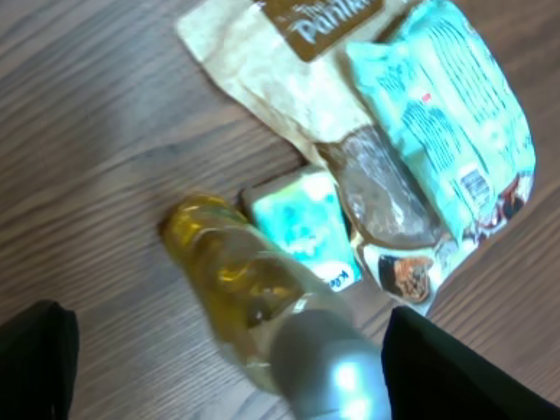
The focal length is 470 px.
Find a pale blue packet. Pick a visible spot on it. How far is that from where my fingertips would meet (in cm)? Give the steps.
Where the fingertips would meet: at (220, 327), depth ~ 9.5 cm
Pale blue packet: at (430, 80), depth ~ 25.1 cm
Ahead = object depth - fingertip depth = 25.1 - 9.5 = 15.6 cm
Right of the fingertips ~ 11.1 cm
Down from the fingertips ~ -7.7 cm
Straight-line distance = sqrt(ahead**2 + right**2 + down**2) = sqrt(15.6**2 + 11.1**2 + (-7.7)**2) = 20.6 cm
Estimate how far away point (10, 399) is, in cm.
7.3
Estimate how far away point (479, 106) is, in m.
0.25
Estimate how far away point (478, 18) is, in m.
0.31
